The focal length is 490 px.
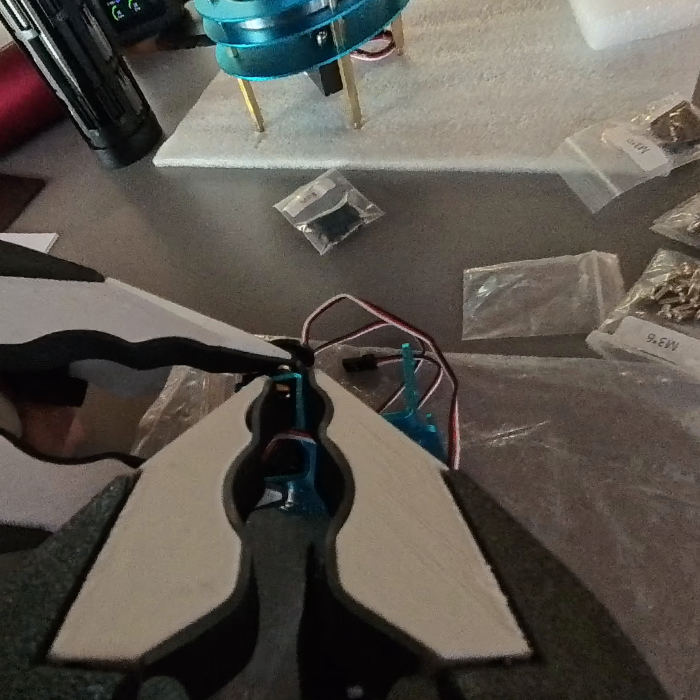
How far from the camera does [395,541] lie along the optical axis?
0.077 meters

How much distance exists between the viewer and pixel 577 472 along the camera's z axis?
0.173 meters

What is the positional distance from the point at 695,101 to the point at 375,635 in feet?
0.971

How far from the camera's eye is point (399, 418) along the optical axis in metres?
0.141

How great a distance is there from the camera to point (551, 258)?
0.231 metres

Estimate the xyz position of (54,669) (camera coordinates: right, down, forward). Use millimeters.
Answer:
(-37, 40, 52)

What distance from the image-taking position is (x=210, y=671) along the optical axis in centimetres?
6.3

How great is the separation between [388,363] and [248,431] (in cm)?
12.0

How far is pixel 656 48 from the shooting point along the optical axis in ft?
0.958

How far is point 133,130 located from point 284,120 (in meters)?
0.118

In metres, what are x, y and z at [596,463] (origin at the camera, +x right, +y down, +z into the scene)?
(0.082, 0.040, 0.173)

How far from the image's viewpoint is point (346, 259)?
26.3cm

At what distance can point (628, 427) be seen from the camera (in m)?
0.178
